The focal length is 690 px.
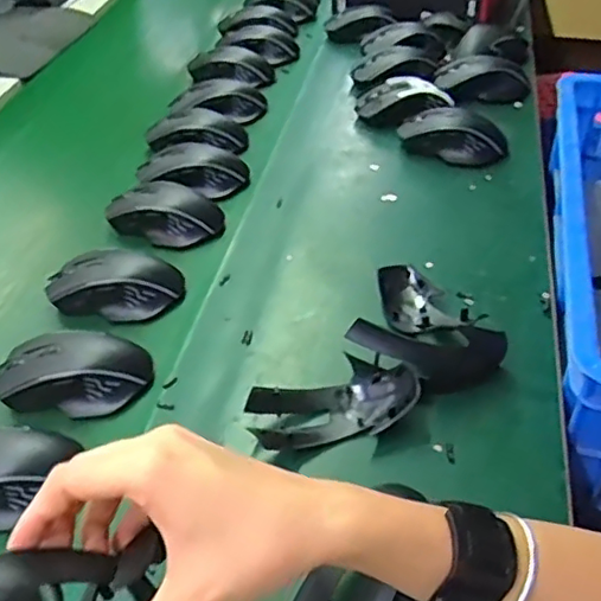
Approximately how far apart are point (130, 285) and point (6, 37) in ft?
2.044

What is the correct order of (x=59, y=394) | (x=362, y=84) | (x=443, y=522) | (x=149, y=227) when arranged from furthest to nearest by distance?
(x=362, y=84), (x=149, y=227), (x=59, y=394), (x=443, y=522)

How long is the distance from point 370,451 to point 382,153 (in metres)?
0.411

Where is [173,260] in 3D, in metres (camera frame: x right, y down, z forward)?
(-0.127, -0.040, 0.698)

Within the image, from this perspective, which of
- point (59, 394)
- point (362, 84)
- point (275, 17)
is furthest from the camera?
point (275, 17)

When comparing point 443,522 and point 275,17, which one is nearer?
point 443,522

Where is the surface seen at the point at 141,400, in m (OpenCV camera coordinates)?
(-0.123, 0.077, 0.540)

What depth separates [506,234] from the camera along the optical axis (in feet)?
2.266

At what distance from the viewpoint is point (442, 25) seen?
101.2 centimetres

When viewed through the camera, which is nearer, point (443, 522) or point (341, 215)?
point (443, 522)

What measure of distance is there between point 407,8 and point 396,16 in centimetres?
1.8

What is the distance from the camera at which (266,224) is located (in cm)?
70.0

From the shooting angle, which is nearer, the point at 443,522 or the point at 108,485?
the point at 108,485

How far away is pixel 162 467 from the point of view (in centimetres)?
29.1

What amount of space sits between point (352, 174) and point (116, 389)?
0.374 m

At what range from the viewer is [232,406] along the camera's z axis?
1.719ft

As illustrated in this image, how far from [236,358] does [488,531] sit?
10.72 inches

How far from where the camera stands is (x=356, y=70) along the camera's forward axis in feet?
2.967

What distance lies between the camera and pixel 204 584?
11.30 inches

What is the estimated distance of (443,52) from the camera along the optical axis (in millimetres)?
976

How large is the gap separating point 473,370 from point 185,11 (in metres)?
1.421

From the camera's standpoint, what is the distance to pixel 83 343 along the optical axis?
54.0cm

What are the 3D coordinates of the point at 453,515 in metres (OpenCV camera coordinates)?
(0.073, 0.103, 0.330)
